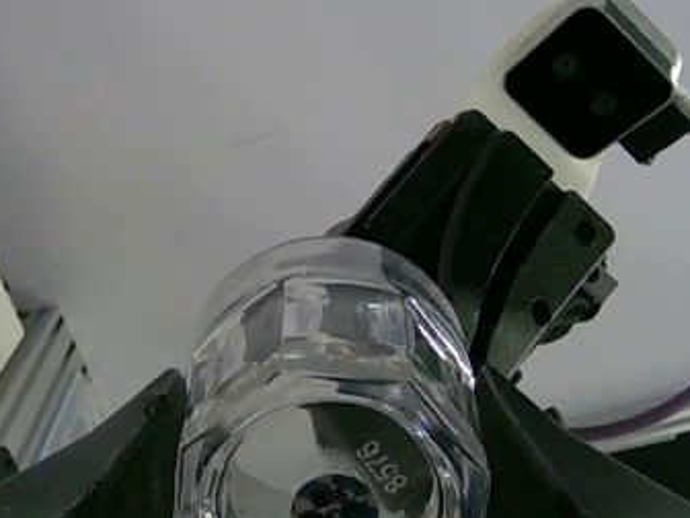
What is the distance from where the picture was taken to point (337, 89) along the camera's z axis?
0.71 m

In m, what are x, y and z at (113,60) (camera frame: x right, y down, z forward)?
(-0.198, -0.170, 0.692)

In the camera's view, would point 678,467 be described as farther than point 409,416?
Yes

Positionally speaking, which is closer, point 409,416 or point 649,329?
point 409,416

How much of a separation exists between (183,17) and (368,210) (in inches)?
19.30

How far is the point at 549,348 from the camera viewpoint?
2.693 feet

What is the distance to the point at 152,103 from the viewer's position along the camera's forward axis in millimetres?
709

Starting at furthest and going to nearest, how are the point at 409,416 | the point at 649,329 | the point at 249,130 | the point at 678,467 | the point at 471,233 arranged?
1. the point at 678,467
2. the point at 649,329
3. the point at 249,130
4. the point at 471,233
5. the point at 409,416

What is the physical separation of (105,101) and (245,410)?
62.7cm

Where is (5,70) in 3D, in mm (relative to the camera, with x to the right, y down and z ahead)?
(-291, -161, 687)

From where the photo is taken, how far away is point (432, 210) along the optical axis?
23.9cm

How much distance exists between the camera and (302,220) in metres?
0.76

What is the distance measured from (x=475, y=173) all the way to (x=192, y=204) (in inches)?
21.54

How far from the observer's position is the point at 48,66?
2.261 feet

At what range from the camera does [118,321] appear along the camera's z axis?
2.606 feet

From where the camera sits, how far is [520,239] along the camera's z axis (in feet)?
0.79

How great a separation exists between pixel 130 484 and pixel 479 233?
0.481ft

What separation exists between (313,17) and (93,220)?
0.28 metres

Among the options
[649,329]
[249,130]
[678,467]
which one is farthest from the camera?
[678,467]

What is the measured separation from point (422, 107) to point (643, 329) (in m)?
0.33

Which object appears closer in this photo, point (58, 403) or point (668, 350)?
point (58, 403)

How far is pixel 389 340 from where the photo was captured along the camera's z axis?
0.469 ft

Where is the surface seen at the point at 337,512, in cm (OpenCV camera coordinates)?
(-0.1, 4.2, 13.2)
